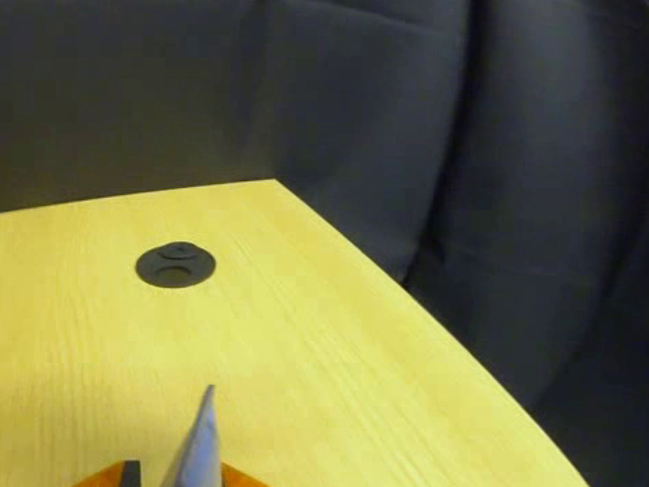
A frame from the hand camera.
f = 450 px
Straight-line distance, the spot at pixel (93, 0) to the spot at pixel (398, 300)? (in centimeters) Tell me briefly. Estimated: 33.0 centimetres.
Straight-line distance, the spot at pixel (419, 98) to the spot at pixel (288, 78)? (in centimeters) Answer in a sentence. It comes to 18.2 centimetres.
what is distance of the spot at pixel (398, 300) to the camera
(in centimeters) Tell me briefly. Maybe 29.3 centimetres.
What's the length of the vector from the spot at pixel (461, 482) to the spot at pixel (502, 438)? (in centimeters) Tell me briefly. Around 4.1 centimetres.
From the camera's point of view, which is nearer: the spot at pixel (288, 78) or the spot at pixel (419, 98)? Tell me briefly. The spot at pixel (288, 78).
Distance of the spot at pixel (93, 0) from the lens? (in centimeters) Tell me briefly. Close to 24.9 centimetres.
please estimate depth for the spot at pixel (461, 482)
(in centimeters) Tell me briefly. 16.9 centimetres or so.
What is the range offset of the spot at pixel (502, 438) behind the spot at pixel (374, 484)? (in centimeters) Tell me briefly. Around 3.5 centimetres deeper.
